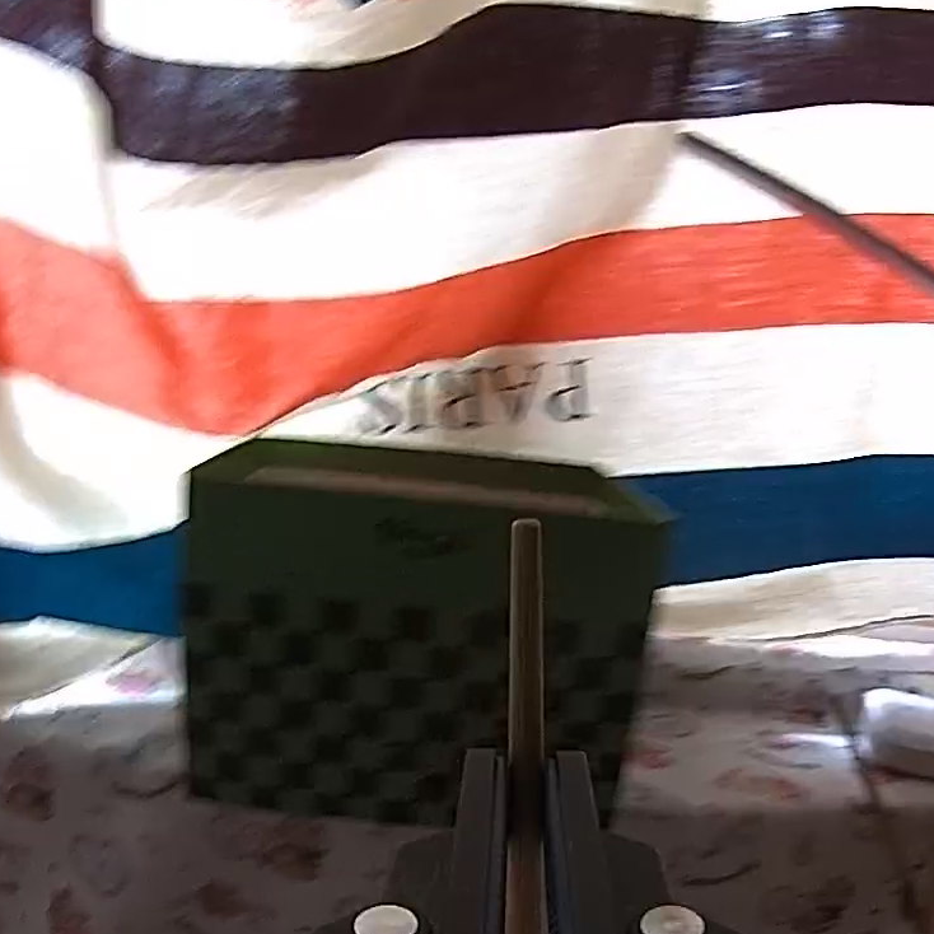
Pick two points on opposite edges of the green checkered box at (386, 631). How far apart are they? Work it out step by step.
Actual span ≈ 17.2 cm
Opposite edges: (178, 609), (645, 660)
Apparent span = √((645 − 178)² + (660 − 609)²) = 470 px
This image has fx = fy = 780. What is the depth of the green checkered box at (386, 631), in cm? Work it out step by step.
Distance = focal length × actual span / apparent span = 780 × 17.2 / 470 = 28.5 cm
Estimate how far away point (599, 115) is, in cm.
32.2
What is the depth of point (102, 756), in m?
0.304
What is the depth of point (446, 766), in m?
0.290
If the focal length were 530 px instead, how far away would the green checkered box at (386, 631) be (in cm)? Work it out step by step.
Distance = focal length × actual span / apparent span = 530 × 17.2 / 470 = 19.4 cm
